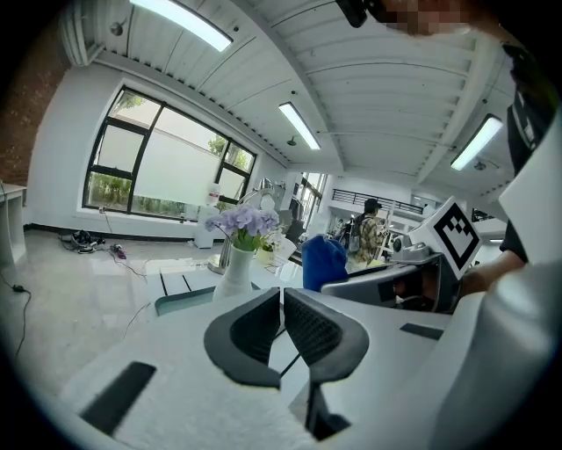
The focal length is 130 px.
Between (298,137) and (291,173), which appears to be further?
(291,173)

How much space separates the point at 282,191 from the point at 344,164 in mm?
1917

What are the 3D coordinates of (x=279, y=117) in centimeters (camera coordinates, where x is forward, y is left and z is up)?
(222.8, 3.4, 210.2)

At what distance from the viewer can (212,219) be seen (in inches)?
10.69

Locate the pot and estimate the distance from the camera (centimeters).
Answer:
[237, 269], 28.8 centimeters

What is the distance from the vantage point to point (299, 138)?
2.83 meters

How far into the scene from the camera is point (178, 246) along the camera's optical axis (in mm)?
2186

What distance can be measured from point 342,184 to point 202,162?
551.3 centimetres

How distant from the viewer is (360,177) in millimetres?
3159

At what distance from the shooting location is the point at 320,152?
3.18 meters

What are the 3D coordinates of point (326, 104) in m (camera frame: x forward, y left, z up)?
(1.584, -0.691, 1.838)

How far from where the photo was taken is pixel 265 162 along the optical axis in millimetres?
3663

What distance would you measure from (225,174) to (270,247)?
3.11 meters

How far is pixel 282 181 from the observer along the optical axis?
4.03 metres

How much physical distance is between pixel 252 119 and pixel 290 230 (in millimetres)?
2759

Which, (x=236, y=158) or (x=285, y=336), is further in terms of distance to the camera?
(x=236, y=158)

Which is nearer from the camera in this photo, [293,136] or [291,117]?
[291,117]

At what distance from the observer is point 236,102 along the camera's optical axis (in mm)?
1953
